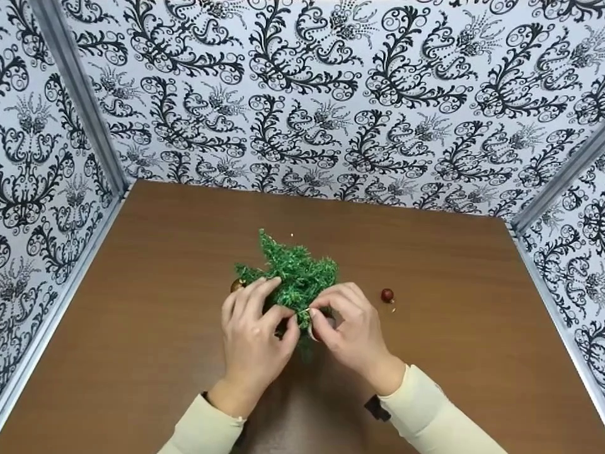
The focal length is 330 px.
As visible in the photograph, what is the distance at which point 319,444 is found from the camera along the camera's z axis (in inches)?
23.07

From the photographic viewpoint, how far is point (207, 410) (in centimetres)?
40.8

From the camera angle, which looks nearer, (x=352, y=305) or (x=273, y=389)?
(x=352, y=305)

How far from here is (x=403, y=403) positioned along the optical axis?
16.99 inches

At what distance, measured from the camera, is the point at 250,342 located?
422 mm

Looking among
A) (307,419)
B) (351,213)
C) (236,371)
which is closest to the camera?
(236,371)

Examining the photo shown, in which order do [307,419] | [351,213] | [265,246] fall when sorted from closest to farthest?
1. [265,246]
2. [307,419]
3. [351,213]

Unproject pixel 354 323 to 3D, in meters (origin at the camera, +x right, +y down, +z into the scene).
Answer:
(0.071, 0.130, 0.447)

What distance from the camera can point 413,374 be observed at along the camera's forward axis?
0.455m

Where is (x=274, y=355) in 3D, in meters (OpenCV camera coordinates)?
(-0.036, 0.167, 0.431)

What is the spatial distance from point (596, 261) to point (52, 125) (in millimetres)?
1255

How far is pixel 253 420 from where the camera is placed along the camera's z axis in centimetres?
59.1

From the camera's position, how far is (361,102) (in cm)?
71.1

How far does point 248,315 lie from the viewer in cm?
43.8

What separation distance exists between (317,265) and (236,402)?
0.762ft

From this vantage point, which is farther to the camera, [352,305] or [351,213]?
[351,213]

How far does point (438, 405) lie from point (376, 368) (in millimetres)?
91

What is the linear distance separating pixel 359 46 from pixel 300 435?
2.359 ft

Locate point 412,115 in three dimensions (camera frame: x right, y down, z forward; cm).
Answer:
(24.7, -25.0, 73.3)

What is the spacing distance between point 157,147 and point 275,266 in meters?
0.558

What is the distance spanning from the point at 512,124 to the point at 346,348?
66.0cm

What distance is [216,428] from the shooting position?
0.399 m
